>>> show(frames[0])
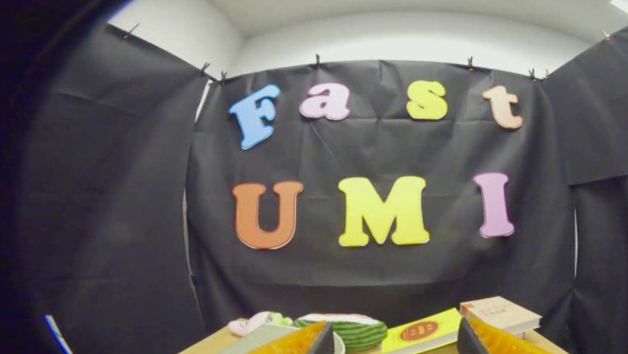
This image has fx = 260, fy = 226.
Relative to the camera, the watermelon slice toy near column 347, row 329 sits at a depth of 24 inches.
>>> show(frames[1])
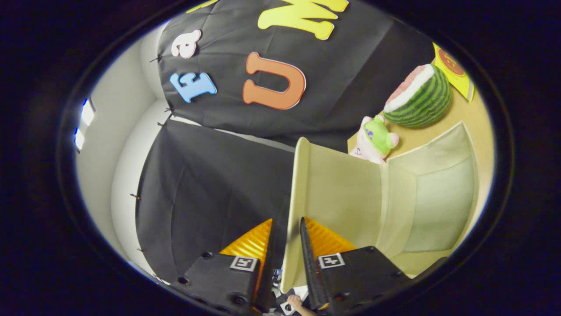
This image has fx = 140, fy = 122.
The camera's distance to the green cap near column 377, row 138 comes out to 16 inches.
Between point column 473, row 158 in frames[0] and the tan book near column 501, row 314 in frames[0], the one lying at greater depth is point column 473, row 158 in frames[0].
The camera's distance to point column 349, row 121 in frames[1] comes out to 26 inches.
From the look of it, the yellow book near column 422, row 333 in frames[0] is 21 inches from the camera.
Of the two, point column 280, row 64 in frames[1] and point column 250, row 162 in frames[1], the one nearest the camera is point column 280, row 64 in frames[1].
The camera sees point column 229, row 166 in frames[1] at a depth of 36 inches.
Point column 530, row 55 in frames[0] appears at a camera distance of 43 inches.
